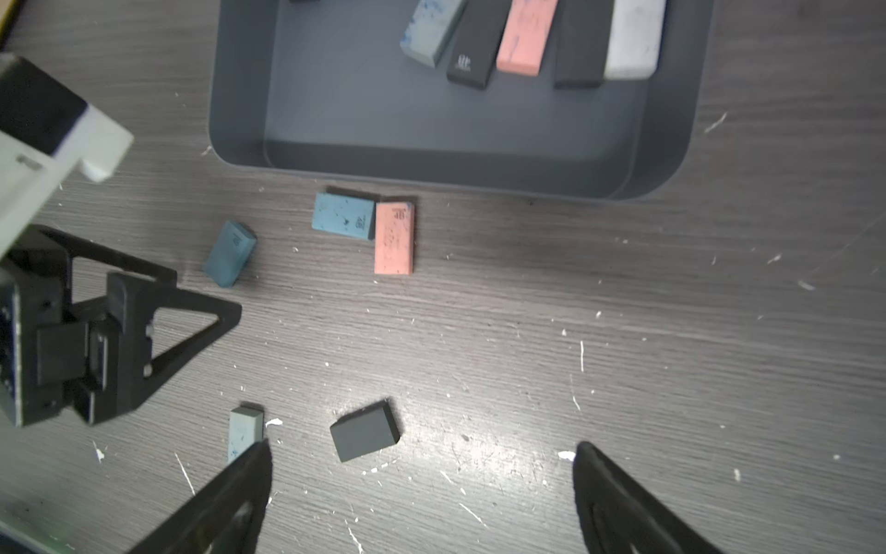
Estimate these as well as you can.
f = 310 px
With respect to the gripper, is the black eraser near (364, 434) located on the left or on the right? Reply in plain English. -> Left, judging by the image.
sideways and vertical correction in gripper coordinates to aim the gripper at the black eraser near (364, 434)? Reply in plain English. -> It's 4.5 centimetres left and 9.3 centimetres down.
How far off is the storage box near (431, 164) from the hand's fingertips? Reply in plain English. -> My estimate: 16.2 centimetres.
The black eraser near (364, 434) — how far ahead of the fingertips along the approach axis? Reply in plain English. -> 8.1 centimetres ahead.
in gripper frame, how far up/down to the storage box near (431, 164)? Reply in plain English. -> The gripper should go 6.0 centimetres up.
